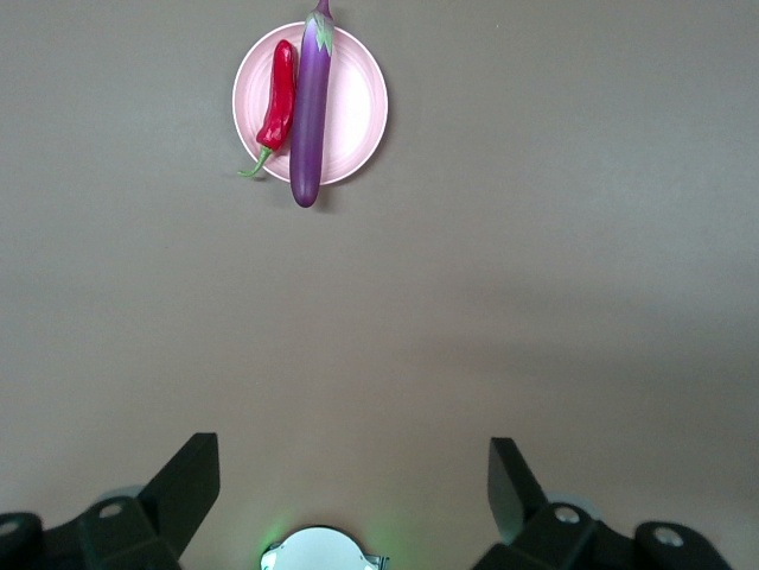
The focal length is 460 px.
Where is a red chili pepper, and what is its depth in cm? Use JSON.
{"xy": [278, 119], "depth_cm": 56.4}
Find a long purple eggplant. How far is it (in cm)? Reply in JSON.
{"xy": [306, 143], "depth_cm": 55.6}
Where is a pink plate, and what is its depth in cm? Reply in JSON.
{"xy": [357, 97], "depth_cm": 59.3}
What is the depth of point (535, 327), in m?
0.659
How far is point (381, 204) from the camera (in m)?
0.630
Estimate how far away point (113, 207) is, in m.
0.636
